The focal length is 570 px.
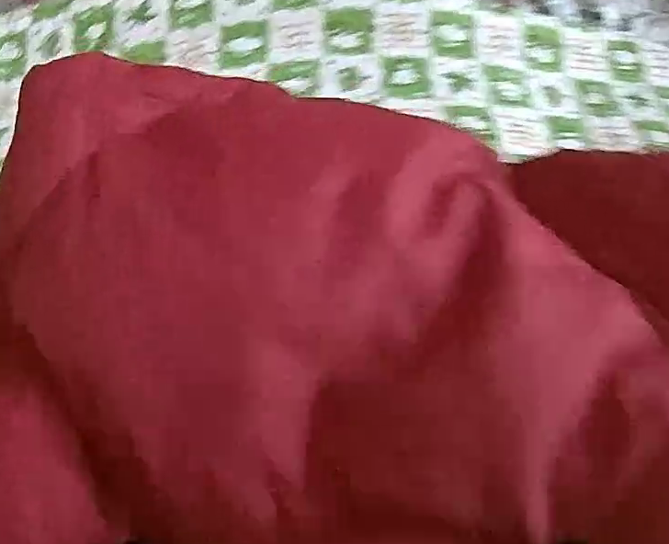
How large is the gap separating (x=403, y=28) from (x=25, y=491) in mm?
418

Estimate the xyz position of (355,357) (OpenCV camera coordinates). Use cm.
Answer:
(0.4, 1.7, 11.5)

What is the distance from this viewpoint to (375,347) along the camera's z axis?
11.7cm

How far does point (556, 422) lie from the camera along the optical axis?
0.106 m

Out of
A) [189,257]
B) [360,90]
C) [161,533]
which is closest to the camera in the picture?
[161,533]

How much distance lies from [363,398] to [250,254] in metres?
0.039

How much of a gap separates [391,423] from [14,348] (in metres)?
0.087

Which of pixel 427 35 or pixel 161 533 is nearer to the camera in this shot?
pixel 161 533

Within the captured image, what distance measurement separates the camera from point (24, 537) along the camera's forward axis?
0.300 ft

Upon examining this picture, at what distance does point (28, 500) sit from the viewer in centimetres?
9.6

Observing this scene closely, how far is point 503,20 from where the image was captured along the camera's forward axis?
0.427m

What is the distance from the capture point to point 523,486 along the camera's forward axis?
9.8 cm

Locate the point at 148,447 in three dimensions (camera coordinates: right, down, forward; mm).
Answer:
(-37, 33, 103)

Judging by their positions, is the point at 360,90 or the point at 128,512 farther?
the point at 360,90

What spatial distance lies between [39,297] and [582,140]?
39.0 cm

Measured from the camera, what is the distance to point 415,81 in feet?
1.325

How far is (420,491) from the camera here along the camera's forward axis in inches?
3.85

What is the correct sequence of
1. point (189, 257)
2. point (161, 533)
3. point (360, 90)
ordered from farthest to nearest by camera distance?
point (360, 90), point (189, 257), point (161, 533)

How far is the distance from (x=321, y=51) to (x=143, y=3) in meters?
0.152

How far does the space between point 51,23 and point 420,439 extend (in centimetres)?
46.7

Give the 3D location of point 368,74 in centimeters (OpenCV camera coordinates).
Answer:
(2.3, -14.8, 40.5)

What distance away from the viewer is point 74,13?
40.6 cm

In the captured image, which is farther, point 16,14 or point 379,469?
point 16,14
